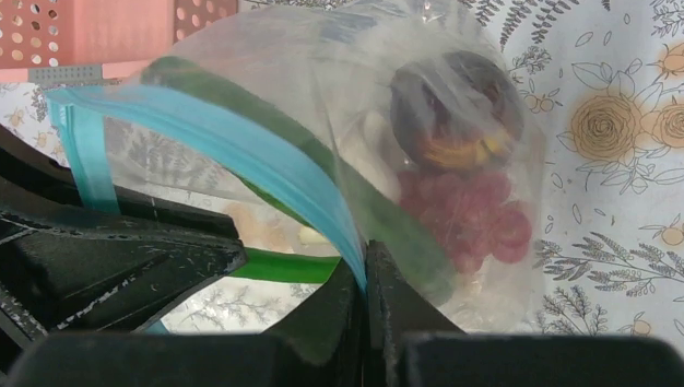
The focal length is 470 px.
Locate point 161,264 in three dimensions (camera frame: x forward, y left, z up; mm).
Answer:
(203, 76, -30)

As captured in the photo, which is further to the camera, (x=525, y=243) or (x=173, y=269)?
(x=525, y=243)

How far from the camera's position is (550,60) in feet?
0.981

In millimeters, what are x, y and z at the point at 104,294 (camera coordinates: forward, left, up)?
(195, 95, -41)

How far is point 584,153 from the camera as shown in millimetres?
292

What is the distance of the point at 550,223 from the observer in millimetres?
303

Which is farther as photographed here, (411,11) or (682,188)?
(411,11)

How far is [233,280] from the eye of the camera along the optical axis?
1.347 ft

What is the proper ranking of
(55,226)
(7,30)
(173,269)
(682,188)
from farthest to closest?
(7,30) → (682,188) → (173,269) → (55,226)

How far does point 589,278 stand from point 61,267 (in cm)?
28.9

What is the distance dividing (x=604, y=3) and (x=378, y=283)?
275mm

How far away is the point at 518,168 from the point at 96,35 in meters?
0.406

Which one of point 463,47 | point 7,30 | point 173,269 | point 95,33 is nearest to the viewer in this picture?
point 173,269

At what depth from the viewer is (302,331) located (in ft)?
0.262

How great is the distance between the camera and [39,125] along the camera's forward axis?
0.506 meters

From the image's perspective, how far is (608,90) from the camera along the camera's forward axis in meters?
0.285

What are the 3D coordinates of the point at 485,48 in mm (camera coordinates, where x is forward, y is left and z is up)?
(315, -98, 98)

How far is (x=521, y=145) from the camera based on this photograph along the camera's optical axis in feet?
1.001

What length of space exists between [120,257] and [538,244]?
246 millimetres

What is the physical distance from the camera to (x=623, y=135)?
28.3 centimetres

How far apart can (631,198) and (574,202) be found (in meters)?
0.033

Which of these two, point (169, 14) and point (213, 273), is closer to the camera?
point (213, 273)

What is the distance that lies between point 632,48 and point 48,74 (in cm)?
41.1
